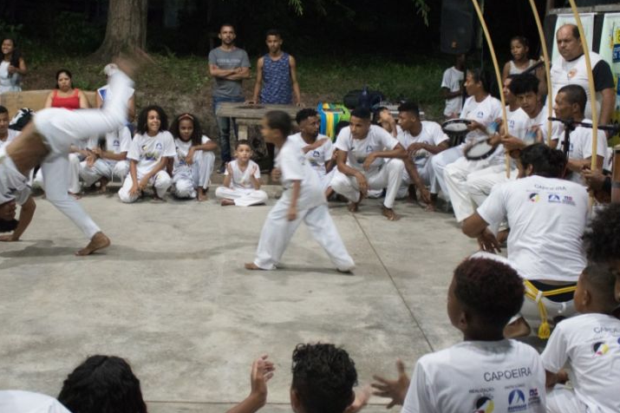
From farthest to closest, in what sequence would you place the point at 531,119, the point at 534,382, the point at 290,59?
1. the point at 290,59
2. the point at 531,119
3. the point at 534,382

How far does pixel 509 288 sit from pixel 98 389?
1.49 meters

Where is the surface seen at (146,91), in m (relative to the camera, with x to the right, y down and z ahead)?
(-2.83, -1.99, 15.45)

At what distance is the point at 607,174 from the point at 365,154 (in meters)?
3.40

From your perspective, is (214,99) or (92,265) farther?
(214,99)

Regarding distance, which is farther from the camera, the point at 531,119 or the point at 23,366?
the point at 531,119

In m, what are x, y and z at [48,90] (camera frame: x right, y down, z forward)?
(-3.95, -1.75, 13.43)

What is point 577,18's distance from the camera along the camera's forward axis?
6.84 m

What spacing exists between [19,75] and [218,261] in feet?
20.4

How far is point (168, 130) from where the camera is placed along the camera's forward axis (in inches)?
405

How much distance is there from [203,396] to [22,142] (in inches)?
125

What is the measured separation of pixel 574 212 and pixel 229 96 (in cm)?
686

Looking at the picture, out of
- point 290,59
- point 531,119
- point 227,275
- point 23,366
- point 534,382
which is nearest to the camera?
point 534,382

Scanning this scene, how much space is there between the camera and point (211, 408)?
15.7ft

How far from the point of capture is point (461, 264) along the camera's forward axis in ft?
11.5

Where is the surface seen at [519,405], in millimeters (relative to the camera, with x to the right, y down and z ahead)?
(743, 706, 3259)

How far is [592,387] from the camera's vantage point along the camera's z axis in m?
4.07

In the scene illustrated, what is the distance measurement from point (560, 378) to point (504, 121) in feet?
14.1

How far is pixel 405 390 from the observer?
3.45 meters

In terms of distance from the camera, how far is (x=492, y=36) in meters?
19.7

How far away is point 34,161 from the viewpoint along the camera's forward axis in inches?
284

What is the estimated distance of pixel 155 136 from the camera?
33.1 ft

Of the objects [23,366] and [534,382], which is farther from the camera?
[23,366]
